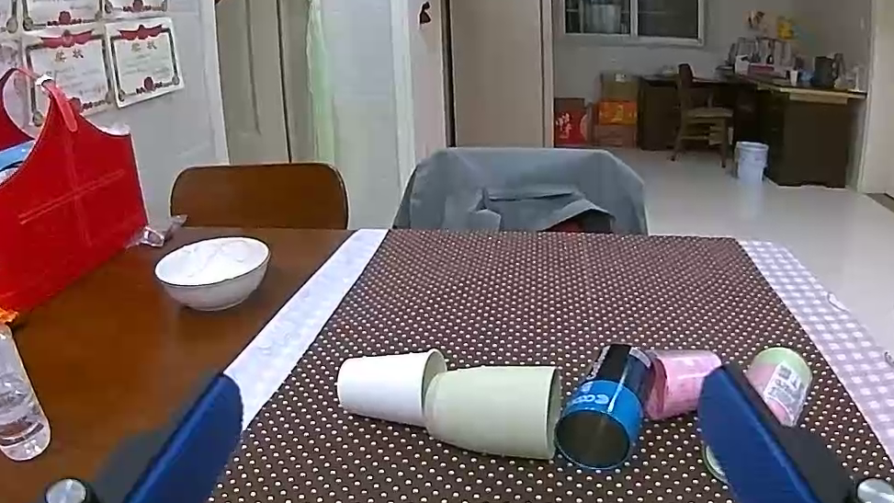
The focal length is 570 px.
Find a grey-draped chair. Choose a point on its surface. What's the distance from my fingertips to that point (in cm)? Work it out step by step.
Where the fingertips would meet: pixel (466, 363), depth ≈ 13.1 cm
Grey-draped chair: pixel (523, 192), depth ≈ 115.8 cm
Forward = object depth - fingertip depth = 115.8 - 13.1 = 102.7 cm
Right of the fingertips ≈ 11.4 cm
Down from the fingertips ≈ -8.2 cm
Straight-line distance = √(forward² + right² + down²) = √(102.7² + 11.4² + (-8.2)²) = 103.7 cm
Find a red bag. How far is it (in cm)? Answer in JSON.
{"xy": [41, 207], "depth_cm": 70.7}
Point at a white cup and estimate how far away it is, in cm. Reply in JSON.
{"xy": [390, 384], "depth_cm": 46.8}
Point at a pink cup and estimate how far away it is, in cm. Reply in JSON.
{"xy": [680, 382], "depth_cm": 45.3}
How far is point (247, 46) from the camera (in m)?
2.301
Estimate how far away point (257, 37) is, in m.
2.301
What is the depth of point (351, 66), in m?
2.435
